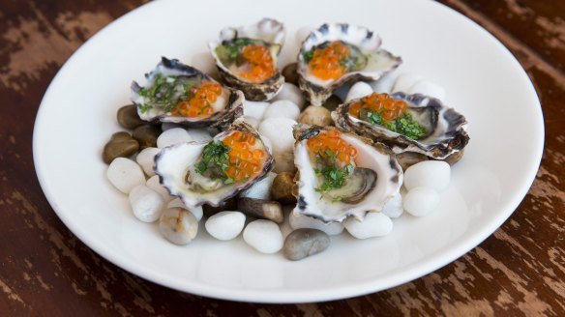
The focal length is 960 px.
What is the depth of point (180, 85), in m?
0.605
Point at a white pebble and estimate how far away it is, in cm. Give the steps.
Location: (313, 224)
Opposite edges: (288, 218), (342, 230)
Apparent size = sqrt((342 - 288)^2 + (230 - 218)^2) = 55 px
Physical size: about 3.0 cm
Depth = focal length * physical size / apparent size = 960 * 3.0 / 55 = 52.4 cm
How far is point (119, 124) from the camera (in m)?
0.600
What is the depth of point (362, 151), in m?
0.550
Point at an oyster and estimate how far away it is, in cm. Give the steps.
Location: (405, 124)
Opposite edges: (332, 112), (468, 136)
Apparent size = sqrt((468 - 332)^2 + (136 - 112)^2) = 138 px
Physical size: about 8.3 cm
Depth = focal length * physical size / apparent size = 960 * 8.3 / 138 = 57.7 cm
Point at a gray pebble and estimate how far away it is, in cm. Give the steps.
Location: (305, 244)
Opposite edges: (282, 249), (329, 237)
Apparent size = sqrt((329 - 282)^2 + (249 - 237)^2) = 49 px
Physical size: about 2.6 cm
Depth = focal length * physical size / apparent size = 960 * 2.6 / 49 = 50.9 cm
